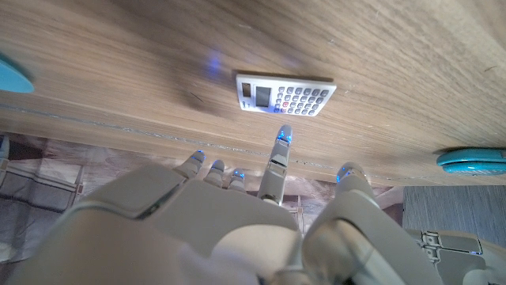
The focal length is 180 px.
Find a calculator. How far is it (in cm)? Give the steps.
Location: (269, 94)
Opposite edges: (237, 91), (328, 99)
Size in pixels = √((328 − 237)² + (99 − 91)²) = 91 px
True size ≈ 8.5 cm
Distance = focal length × true size ÷ size in pixels = 180 × 8.5 ÷ 91 = 16.8 cm
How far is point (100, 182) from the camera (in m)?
0.510
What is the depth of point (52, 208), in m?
0.455
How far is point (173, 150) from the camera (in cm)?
47.9
